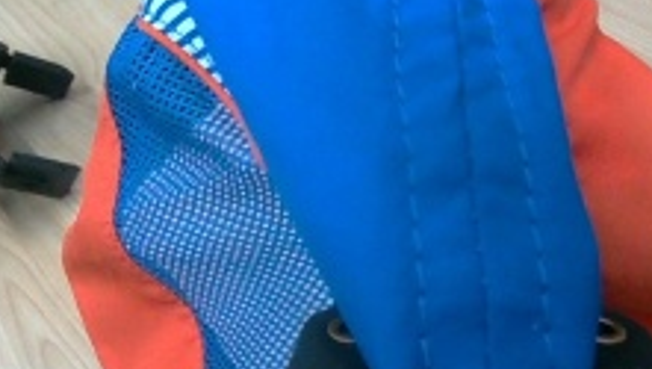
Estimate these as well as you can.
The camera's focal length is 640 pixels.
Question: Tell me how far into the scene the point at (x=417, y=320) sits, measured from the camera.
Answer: The point at (x=417, y=320) has a depth from the camera of 67 mm.

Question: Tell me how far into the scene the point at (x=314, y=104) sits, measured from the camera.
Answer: The point at (x=314, y=104) has a depth from the camera of 81 mm.

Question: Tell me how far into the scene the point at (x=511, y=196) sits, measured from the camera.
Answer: The point at (x=511, y=196) has a depth from the camera of 70 mm.

